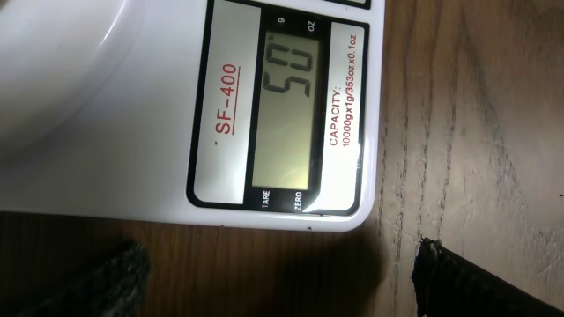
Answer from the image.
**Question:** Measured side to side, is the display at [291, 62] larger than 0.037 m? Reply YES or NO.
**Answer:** NO

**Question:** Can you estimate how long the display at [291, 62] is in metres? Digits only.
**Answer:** 0.052

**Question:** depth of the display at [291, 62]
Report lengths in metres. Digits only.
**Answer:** 0.097

